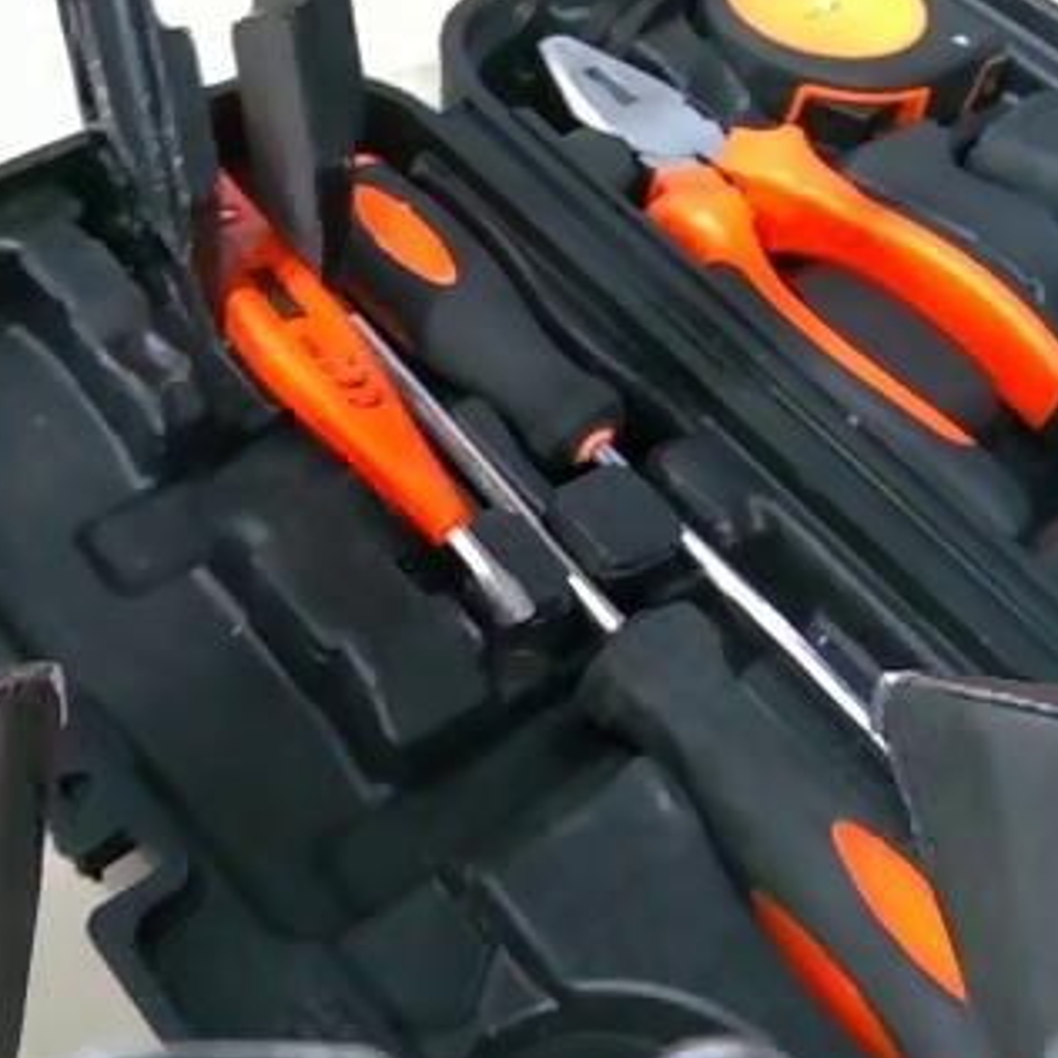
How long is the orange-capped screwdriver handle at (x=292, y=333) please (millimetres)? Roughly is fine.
Around 63 millimeters
